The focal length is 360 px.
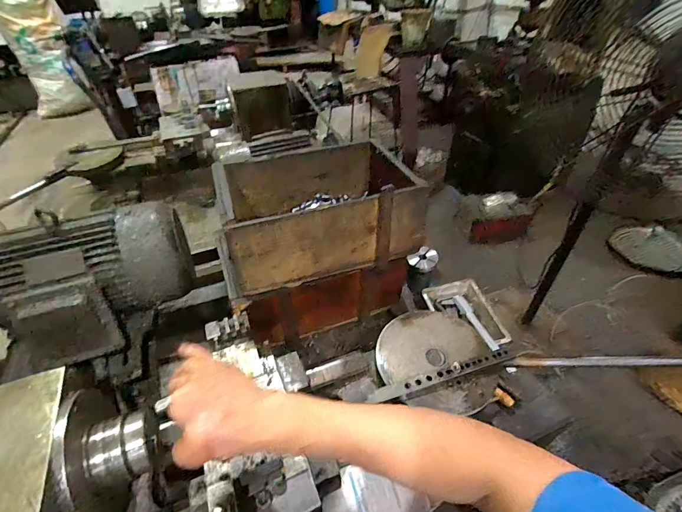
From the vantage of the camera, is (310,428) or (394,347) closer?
(310,428)

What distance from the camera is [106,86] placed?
233.2cm

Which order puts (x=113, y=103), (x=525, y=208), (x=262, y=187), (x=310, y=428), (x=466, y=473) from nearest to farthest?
(x=466, y=473) → (x=310, y=428) → (x=262, y=187) → (x=525, y=208) → (x=113, y=103)

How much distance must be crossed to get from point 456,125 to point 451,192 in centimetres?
48.6

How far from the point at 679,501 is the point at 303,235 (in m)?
0.772

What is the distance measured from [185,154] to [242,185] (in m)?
0.496

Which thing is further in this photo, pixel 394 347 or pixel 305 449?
pixel 394 347

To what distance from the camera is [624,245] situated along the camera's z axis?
2058mm

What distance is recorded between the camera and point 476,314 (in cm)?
82.1

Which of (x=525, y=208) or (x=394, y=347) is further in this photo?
(x=525, y=208)

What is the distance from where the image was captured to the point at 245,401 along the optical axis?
12.76 inches

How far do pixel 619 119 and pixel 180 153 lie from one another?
1316 mm

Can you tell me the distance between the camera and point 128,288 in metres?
0.615

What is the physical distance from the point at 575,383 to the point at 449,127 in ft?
5.854

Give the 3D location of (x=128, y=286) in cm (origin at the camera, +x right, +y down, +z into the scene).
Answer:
(-36.1, 5.2, 61.5)

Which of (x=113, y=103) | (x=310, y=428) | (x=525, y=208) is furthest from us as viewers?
(x=113, y=103)

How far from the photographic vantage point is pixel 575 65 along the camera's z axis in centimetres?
150.8

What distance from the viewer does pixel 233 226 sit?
22.22 inches

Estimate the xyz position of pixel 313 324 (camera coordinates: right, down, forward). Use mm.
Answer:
(-58, 145, 763)

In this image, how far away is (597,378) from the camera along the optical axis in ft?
4.485

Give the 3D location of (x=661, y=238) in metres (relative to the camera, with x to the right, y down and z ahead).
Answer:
(1.624, -0.088, 1.839)

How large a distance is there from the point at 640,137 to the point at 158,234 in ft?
3.938

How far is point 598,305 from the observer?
5.270ft
